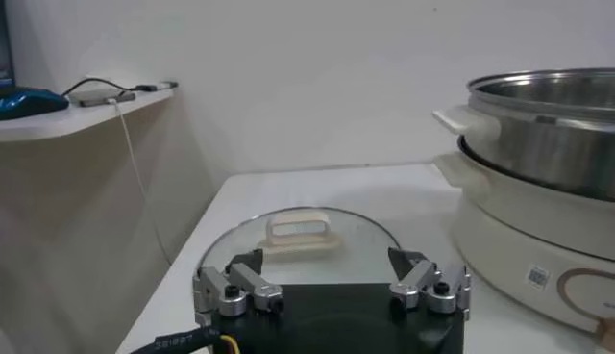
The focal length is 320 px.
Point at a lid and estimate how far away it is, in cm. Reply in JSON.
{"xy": [325, 246], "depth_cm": 42.4}
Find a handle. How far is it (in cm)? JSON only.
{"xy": [464, 120], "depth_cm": 33.0}
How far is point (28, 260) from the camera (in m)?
0.88
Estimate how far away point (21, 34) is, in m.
0.66
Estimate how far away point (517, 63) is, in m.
0.65
